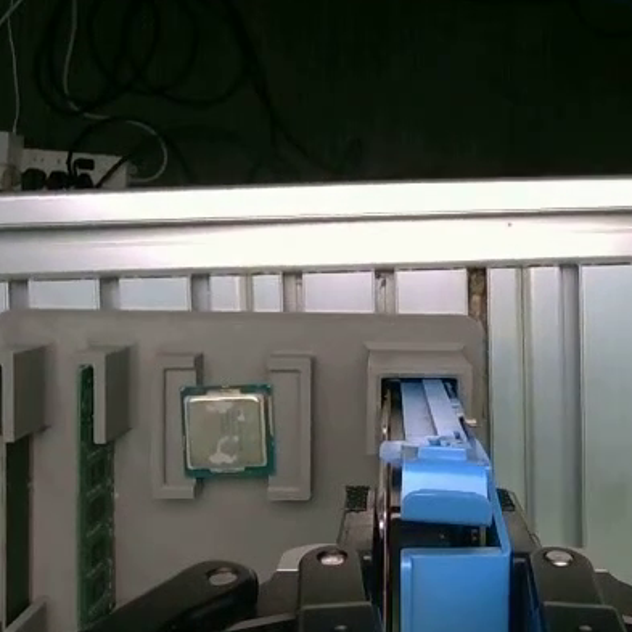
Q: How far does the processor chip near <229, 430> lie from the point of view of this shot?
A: 25.6 centimeters
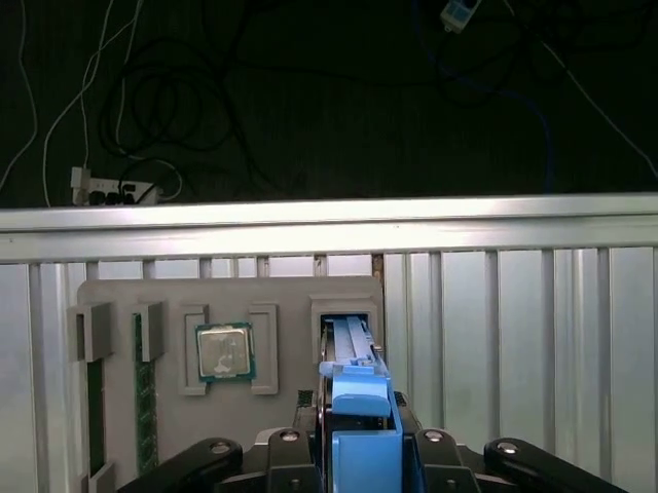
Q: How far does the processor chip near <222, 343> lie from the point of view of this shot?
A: 26.3 centimeters
